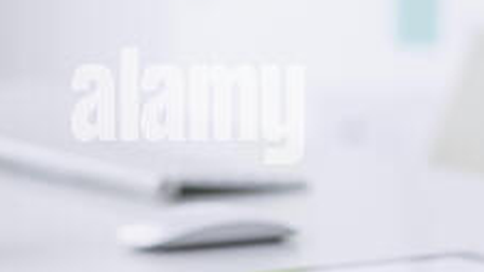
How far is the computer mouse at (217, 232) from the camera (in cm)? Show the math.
Opposite edges: (116, 237), (288, 221)
Physical size ≈ 10.8 cm
Apparent size = √((288 − 116)² + (237 − 221)²) = 173 px
Focal length ≈ 2740 px
Distance = focal length × physical size ÷ apparent size = 2740 × 10.8 ÷ 173 = 171.1 cm
